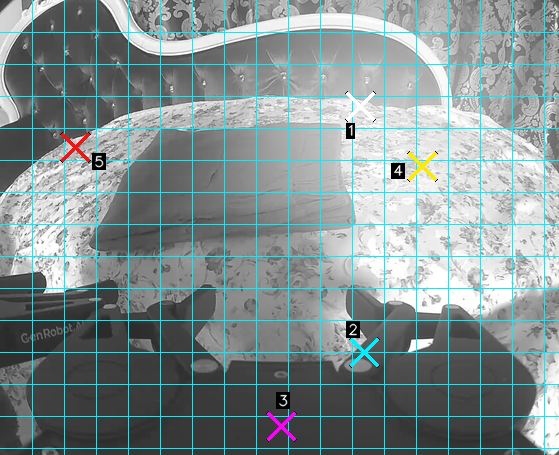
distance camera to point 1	49.4cm.
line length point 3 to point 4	37.3cm.
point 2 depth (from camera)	6.1cm.
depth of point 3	3.9cm.
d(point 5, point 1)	71.7cm.
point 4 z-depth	32.8cm.
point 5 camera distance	50.6cm.
